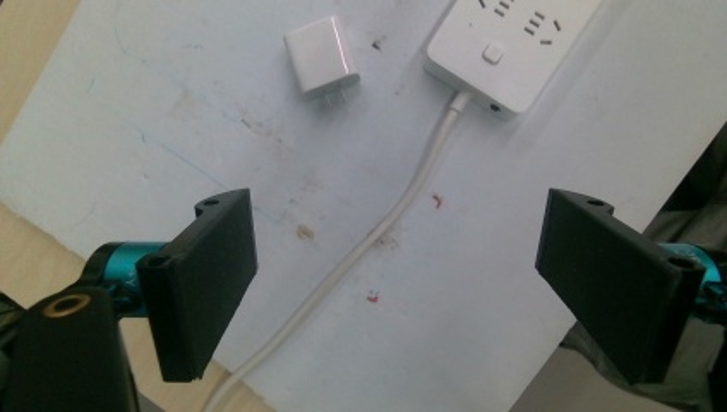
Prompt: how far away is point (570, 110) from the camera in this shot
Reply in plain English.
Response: From the lens, point (570, 110) is about 29.7 centimeters away.

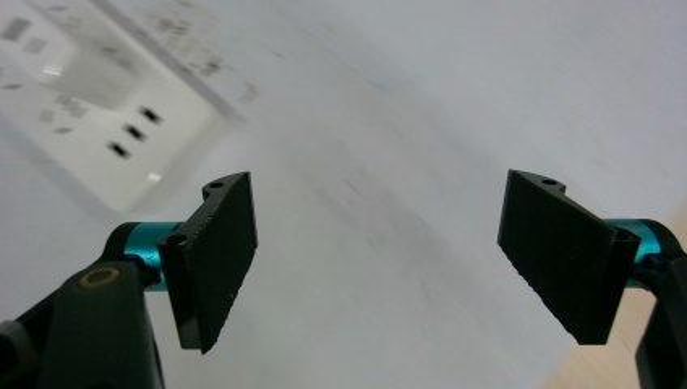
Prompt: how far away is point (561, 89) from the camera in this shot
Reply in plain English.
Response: From the lens, point (561, 89) is about 25.6 centimeters away.

